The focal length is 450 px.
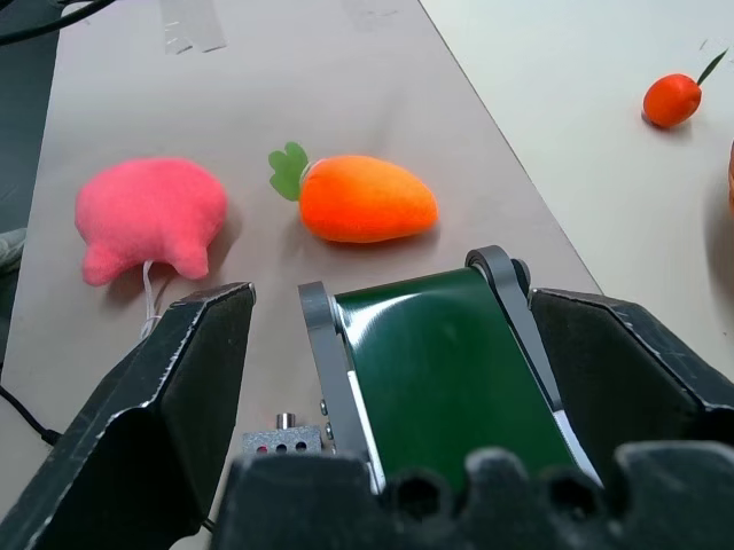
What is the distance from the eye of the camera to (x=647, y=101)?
404 millimetres

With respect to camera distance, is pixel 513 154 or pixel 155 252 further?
pixel 513 154

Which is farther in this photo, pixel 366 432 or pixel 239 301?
pixel 366 432

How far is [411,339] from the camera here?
224 mm

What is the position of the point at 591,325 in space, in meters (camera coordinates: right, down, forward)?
(0.039, 0.009, 0.078)

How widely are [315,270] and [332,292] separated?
2.1 centimetres

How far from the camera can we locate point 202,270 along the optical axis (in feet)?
0.945

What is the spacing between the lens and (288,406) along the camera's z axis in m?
0.264

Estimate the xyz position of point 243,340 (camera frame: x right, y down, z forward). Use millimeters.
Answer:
(-25, 14, 95)

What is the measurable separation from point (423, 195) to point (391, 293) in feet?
0.337

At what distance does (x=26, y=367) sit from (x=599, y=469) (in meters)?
0.313

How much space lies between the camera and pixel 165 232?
0.280 m

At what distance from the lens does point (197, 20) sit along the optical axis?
50.4cm

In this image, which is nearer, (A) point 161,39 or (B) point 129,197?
(B) point 129,197

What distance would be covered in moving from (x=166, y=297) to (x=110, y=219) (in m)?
0.060

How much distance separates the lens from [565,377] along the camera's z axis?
87 mm

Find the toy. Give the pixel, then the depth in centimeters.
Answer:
[149, 212], 28.2 centimeters

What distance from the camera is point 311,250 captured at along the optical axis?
324mm
